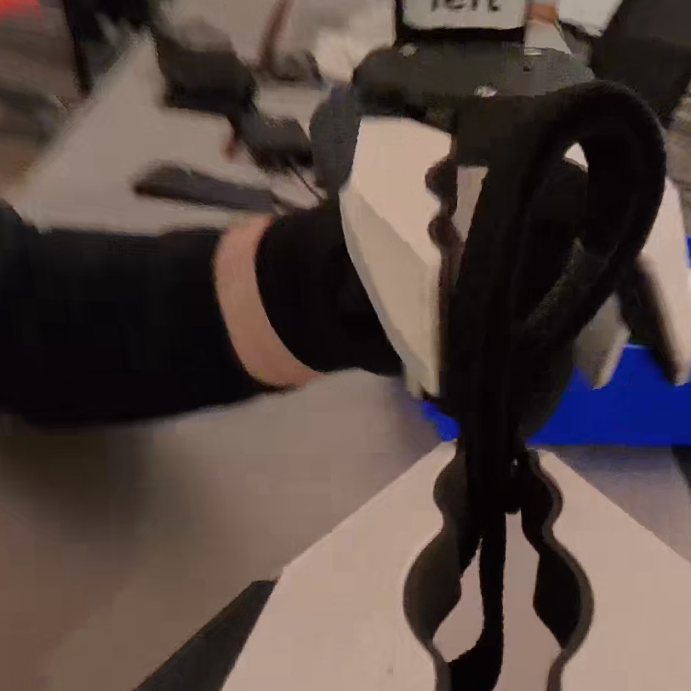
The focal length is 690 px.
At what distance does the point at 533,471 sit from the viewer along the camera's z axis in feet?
0.384

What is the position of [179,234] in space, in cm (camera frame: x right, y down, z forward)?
(-7.6, -4.6, 39.0)

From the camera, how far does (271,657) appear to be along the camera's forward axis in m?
0.080

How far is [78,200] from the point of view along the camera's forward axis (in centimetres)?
79.0

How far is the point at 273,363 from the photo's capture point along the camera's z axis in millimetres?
360

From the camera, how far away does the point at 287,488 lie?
0.468 meters

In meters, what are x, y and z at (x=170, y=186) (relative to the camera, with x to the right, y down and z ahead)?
(-0.161, -0.141, 0.810)

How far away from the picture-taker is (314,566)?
96mm

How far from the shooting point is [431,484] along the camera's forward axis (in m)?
0.114

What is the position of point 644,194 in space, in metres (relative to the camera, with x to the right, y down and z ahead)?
(0.051, -0.024, 0.117)

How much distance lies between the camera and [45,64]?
317.7 cm

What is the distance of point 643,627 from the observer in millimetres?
75
